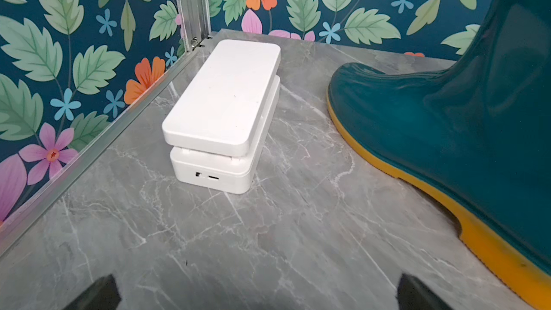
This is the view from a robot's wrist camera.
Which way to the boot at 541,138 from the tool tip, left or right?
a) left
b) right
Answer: b
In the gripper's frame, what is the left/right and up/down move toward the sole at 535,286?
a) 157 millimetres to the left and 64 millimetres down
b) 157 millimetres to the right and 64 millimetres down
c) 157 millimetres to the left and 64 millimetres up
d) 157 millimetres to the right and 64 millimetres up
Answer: b
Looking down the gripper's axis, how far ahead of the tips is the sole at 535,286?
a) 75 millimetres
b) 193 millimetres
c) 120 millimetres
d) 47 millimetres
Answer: d
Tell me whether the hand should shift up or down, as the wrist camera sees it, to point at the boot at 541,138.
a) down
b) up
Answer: b
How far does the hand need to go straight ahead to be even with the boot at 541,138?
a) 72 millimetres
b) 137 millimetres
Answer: a
